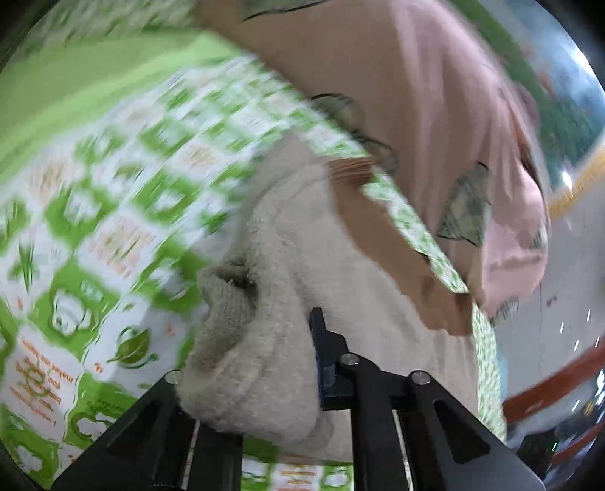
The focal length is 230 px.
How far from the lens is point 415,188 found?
40.1 centimetres

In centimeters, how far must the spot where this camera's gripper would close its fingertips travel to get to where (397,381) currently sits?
7.1

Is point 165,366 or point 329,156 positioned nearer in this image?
point 165,366

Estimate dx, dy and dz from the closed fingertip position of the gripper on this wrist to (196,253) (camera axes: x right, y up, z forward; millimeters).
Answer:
(-64, 34, 9)

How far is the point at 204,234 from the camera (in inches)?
5.86

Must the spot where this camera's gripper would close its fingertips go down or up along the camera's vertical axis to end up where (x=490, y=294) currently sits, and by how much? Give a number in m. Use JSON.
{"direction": "down", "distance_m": 0.104}

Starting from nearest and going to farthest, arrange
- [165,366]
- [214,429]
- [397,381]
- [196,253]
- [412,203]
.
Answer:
[214,429] → [397,381] → [165,366] → [196,253] → [412,203]

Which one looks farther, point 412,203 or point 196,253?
point 412,203

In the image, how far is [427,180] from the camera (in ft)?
1.285

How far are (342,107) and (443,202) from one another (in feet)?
0.945

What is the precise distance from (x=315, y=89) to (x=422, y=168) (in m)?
0.241

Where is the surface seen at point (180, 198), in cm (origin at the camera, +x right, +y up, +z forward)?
(-8.3, 3.9, 14.6)

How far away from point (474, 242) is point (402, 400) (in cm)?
57.5

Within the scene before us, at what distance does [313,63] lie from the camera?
0.983 ft

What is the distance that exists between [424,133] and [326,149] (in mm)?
193

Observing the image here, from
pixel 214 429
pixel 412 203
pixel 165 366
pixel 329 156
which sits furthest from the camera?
pixel 412 203

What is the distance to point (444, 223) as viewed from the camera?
458mm

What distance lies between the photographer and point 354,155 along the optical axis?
0.353 meters

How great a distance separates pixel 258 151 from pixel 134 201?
0.454 feet

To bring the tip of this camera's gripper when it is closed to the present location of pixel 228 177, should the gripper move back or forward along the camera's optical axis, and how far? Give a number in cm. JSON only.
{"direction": "forward", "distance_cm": 5.2}

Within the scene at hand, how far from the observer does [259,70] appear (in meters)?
0.293

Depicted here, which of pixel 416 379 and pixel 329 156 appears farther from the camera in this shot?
pixel 329 156

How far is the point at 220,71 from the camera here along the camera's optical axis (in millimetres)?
230

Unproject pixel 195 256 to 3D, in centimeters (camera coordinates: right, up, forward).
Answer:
(-6.5, -0.2, 13.8)

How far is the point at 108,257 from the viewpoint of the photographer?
0.098m

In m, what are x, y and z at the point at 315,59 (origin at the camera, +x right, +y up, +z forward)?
(0.029, 0.329, 0.294)

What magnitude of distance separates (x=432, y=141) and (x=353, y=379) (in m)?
0.428
